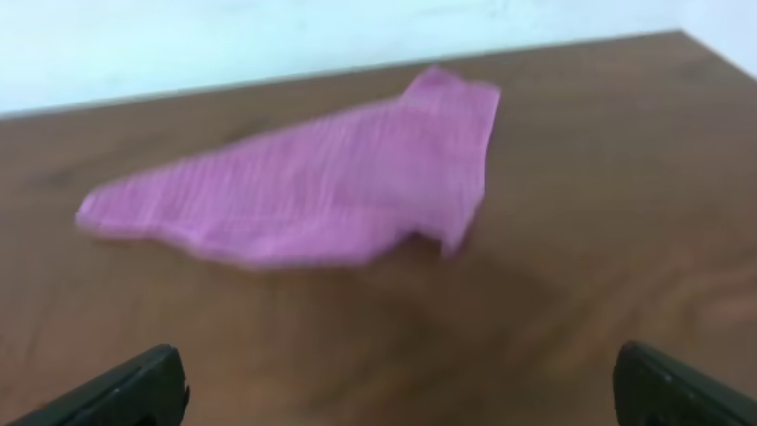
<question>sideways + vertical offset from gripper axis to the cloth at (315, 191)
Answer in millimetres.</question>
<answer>Shift 59 millimetres left and 48 millimetres down.</answer>
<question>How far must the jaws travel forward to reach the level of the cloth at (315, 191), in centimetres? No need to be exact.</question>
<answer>23 centimetres ahead.</answer>
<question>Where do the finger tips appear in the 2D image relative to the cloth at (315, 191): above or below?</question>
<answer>In the 2D image, the finger tips are below the cloth at (315, 191).</answer>
